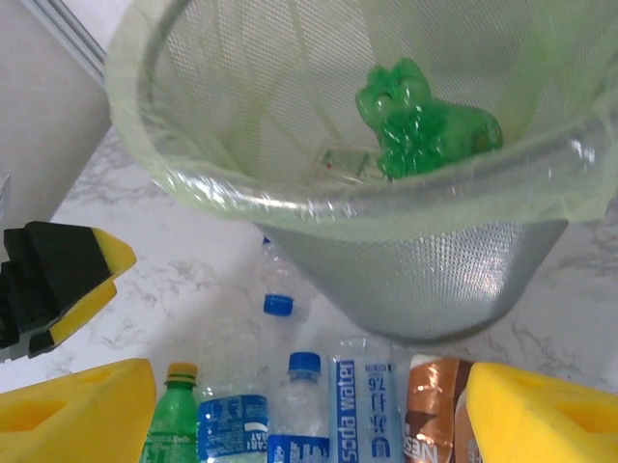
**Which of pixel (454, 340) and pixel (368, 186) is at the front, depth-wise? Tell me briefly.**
pixel (368, 186)

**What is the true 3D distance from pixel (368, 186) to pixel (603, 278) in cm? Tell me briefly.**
Around 33.6 cm, point to point.

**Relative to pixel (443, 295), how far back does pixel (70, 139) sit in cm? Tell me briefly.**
Approximately 49.6 cm.

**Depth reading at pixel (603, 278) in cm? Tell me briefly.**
Roughly 34.0 cm from the viewpoint.

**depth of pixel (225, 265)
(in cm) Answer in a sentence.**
I'd say 47.6 cm.

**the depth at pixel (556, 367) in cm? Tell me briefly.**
Approximately 31.8 cm.

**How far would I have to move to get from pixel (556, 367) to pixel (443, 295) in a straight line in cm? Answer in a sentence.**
That's roughly 17.4 cm.

